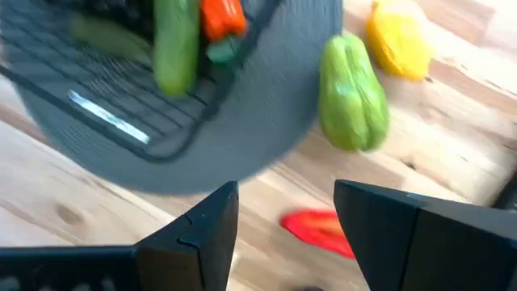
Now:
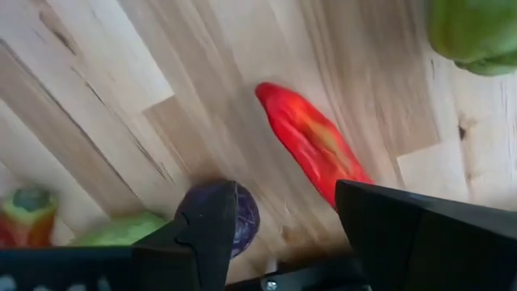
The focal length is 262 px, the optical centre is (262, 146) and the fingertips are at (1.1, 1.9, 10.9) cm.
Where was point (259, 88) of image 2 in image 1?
[280, 221]
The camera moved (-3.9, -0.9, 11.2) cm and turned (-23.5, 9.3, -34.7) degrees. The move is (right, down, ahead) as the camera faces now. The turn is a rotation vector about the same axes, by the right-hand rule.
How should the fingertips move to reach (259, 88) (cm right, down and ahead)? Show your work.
In image 1: (280, 221)
Lens distortion: small
Without the rotation = (280, 221) rotated by (23.5, -9.3, 34.7) degrees = (226, 102)
Disparity in x = 226 − 259 = -33 px
Pixels from centre = 226 − 262 = -36 px
Depth = (focal length × move right − pixels from centre × move ahead) / disparity = (262 × (-3.9) − (-36) × 11.2) / (-33) = (-1021.8 − (-403.2)) / (-33) = -618.6 / (-33) = 18.7 cm
Right of the camera = (x − centre x) × depth / focal length = (259 − 262) × 18.7 / 262 = -0.2 cm
Down from the camera = (y − centre y) × depth / focal length = (88 − 146) × 18.7 / 262 = -4.1 cm
Offset = (right, down, depth) − fingertips = (-0.2, -4.1, 18.7) − (1.1, 1.9, 10.9) = (-1.3, -6.0, 7.8) cm
Between the fingers? no
